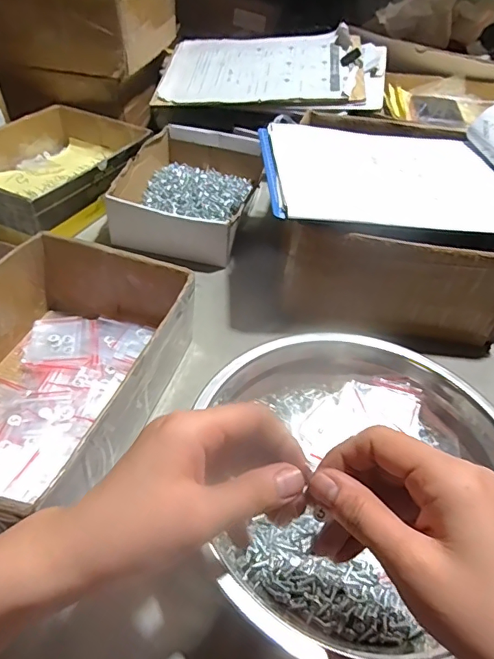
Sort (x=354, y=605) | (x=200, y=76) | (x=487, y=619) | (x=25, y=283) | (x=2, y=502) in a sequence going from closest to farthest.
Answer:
(x=487, y=619) → (x=2, y=502) → (x=354, y=605) → (x=25, y=283) → (x=200, y=76)

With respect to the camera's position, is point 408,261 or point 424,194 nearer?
point 408,261

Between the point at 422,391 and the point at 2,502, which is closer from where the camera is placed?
the point at 2,502

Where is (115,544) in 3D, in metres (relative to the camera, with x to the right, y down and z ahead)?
(-0.061, 0.099, 0.217)

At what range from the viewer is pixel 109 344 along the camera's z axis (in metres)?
0.454

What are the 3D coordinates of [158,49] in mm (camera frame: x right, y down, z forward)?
(-143, -452, 762)

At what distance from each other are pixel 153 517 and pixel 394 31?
3.009 feet

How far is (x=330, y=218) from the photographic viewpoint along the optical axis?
17.18 inches

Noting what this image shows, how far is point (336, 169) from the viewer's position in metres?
0.513

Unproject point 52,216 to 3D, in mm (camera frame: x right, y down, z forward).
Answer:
(-227, -132, 552)

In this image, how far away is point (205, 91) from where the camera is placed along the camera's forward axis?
737 millimetres

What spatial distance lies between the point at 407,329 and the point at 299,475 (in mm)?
299

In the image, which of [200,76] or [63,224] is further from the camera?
[200,76]

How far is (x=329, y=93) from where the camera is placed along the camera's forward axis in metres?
0.697

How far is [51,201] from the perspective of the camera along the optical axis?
1.785ft

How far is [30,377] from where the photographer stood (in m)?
0.419

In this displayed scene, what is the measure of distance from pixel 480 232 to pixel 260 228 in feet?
1.013

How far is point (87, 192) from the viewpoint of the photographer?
0.590 m

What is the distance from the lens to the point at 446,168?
0.555 m

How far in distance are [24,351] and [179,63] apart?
58.9 centimetres

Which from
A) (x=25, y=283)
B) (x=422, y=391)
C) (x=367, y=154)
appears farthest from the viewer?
(x=367, y=154)

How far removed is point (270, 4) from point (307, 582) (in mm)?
997

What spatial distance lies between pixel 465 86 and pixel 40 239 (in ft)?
2.580
